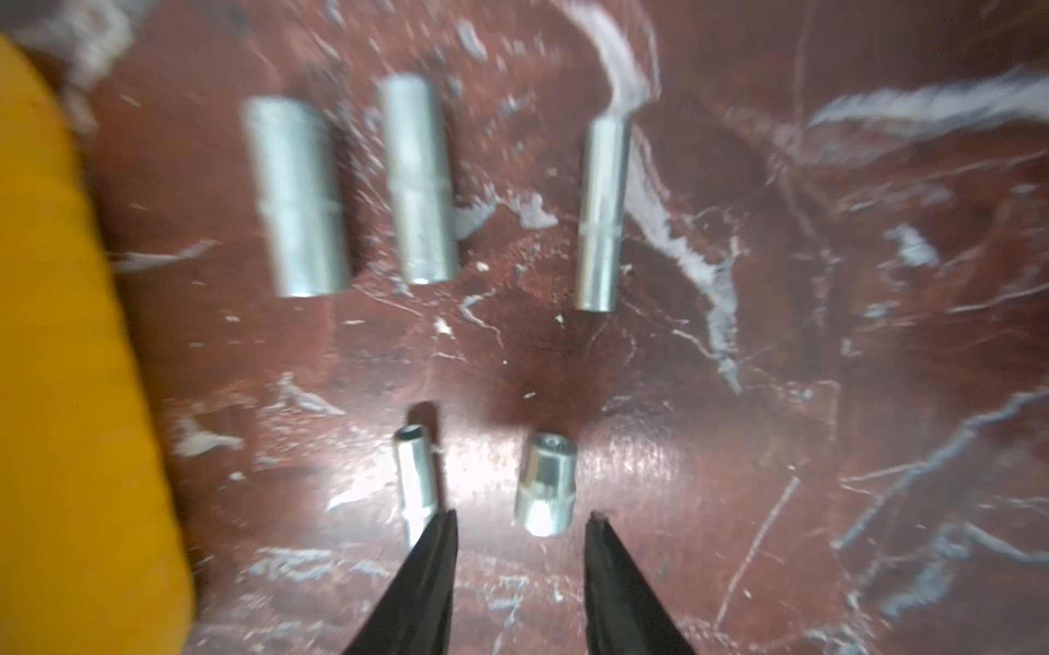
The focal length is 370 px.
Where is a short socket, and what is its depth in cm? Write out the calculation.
Location: (544, 503)
Edge pixels: (519, 480), (575, 489)
Size in pixels = √((575 - 519)² + (489 - 480)²) = 57 px
Real size ≈ 1.8 cm
Distance = focal length × real size / size in pixels = 370 × 1.8 / 57 = 11.7 cm
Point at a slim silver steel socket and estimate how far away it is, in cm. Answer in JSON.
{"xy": [286, 130], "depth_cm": 9.3}
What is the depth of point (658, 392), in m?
0.118
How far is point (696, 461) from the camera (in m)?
0.122
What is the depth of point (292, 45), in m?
0.106
